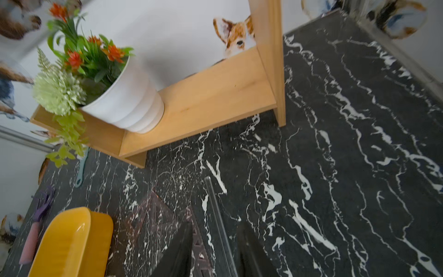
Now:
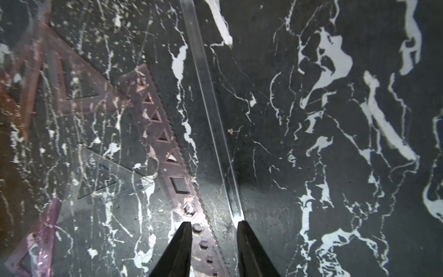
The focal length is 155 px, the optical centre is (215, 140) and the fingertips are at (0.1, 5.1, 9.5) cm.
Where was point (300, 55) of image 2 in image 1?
[257, 195]
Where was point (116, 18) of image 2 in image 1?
[180, 186]
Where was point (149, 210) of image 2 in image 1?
out of view
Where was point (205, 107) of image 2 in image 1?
[216, 224]
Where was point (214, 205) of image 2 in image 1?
out of view
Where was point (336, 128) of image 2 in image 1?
[284, 231]
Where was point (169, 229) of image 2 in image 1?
out of view
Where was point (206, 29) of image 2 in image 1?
[215, 187]
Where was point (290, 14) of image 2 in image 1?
[249, 178]
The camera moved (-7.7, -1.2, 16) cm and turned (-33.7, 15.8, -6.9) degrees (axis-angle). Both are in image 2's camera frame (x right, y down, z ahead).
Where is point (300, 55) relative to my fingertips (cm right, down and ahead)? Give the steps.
In image 1: (257, 195)
Lens distortion: small
With the camera's turn undone = (257, 195) rotated by (33.7, -15.8, 6.9) degrees = (211, 102)
Disparity in x = 211 − 300 = -89 px
Pixels from centre = 211 − 215 = -4 px
Depth = (focal length × move right − pixels from centre × move ahead) ÷ disparity = (155 × (-7.7) − (-4) × 16) ÷ (-89) = (-1193.5 − (-64)) ÷ (-89) = -1129.5 ÷ (-89) = 12.7 cm
Right of the camera ≈ 7.0 cm
Down from the camera ≈ -6.5 cm
Offset = (right, down, depth) − fingertips = (7.0, -6.5, 12.7) − (0.1, 5.1, 9.5) = (6.9, -11.6, 3.2) cm
Would the fingertips close on that exact spot? no
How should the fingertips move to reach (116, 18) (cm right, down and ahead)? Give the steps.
In image 1: (180, 186)
Lens distortion: small, but non-square pixels can throw off triangulation
Depth by eye ≈ 14.6 cm
Right of the camera ≈ -9.3 cm
Down from the camera ≈ -10.7 cm
Offset = (right, down, depth) − fingertips = (-9.3, -10.7, 14.6) − (0.1, 5.1, 9.5) = (-9.4, -15.8, 5.1) cm
Would the fingertips close on that exact spot? no
